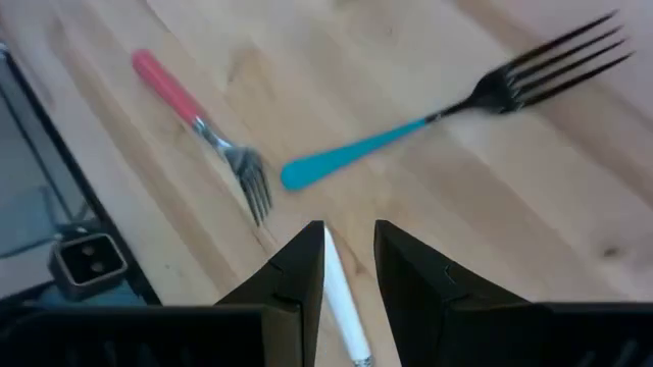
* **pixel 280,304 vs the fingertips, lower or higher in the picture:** Lower.
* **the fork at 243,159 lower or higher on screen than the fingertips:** Higher.
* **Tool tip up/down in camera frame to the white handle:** Down.
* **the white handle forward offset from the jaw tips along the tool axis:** 7.0 cm.
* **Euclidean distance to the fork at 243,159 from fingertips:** 14.5 cm.
